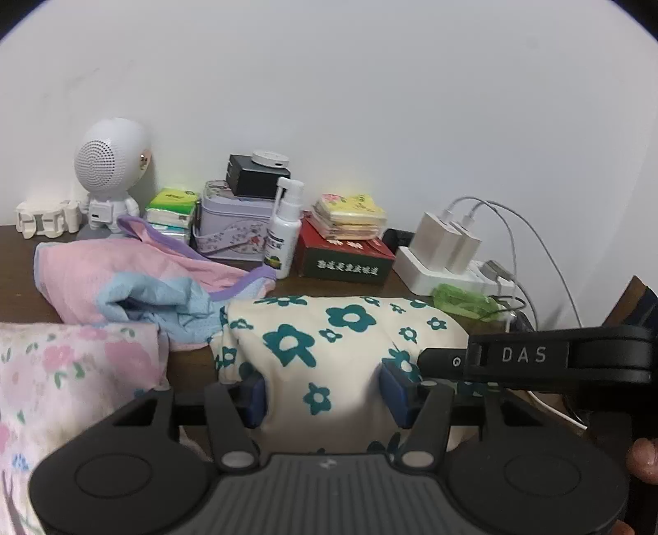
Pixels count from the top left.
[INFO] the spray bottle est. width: 3 cm
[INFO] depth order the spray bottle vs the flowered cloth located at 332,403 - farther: the spray bottle
